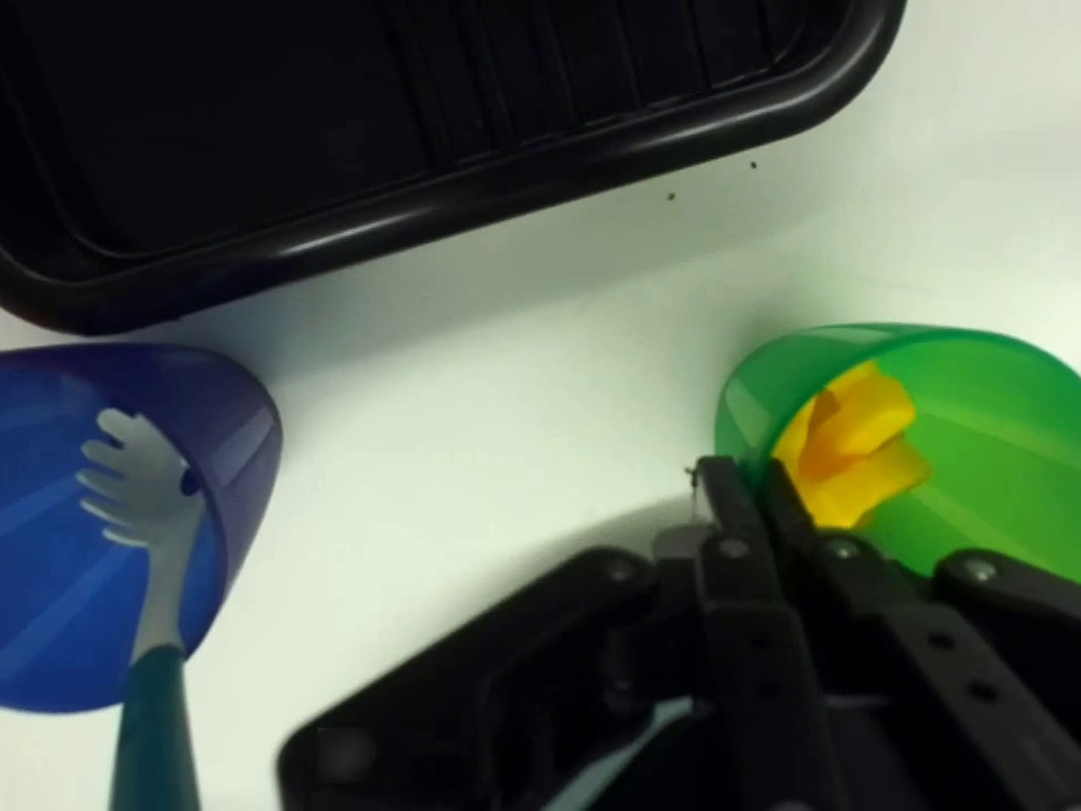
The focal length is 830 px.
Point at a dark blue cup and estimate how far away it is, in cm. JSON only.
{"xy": [1, 593], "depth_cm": 19.3}
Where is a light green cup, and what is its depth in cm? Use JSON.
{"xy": [1012, 435], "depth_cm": 18.3}
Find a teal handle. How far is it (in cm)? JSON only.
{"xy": [152, 745], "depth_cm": 14.9}
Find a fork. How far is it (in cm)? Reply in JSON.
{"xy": [146, 502], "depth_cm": 22.0}
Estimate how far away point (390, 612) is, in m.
0.258
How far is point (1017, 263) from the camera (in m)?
0.234
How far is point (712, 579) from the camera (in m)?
0.118
